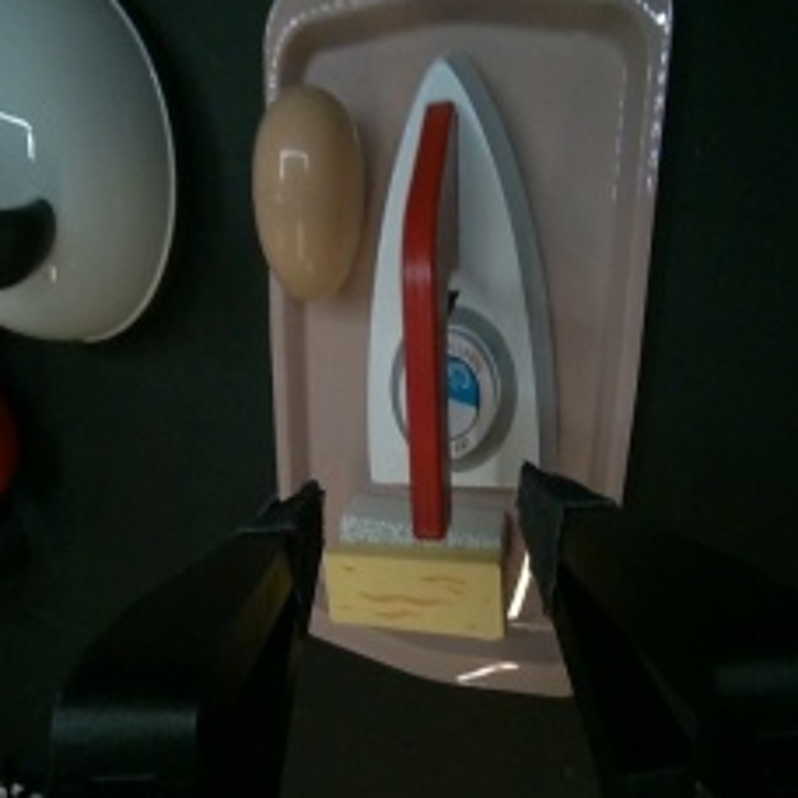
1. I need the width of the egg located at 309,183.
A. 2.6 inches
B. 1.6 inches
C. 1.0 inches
B
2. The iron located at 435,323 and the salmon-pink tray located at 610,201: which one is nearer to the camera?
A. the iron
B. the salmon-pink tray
A
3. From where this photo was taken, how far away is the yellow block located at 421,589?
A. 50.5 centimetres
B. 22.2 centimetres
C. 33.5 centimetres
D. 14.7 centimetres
B
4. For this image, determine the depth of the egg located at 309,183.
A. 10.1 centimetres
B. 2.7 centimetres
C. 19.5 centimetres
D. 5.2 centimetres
C
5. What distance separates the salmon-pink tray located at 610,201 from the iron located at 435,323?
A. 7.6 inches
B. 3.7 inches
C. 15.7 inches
B
